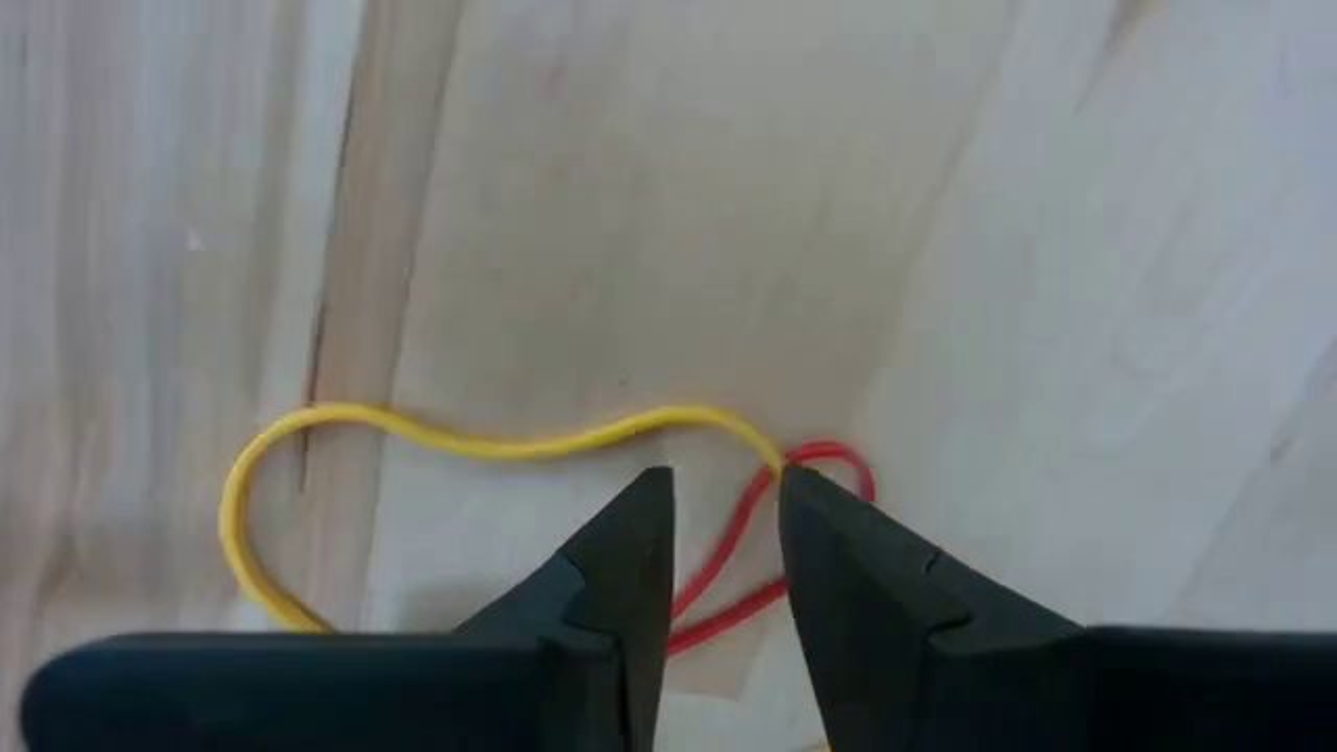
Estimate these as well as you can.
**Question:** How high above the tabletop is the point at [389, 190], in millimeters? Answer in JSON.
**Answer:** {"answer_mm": 0}

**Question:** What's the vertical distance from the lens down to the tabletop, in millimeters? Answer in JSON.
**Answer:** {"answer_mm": 107}

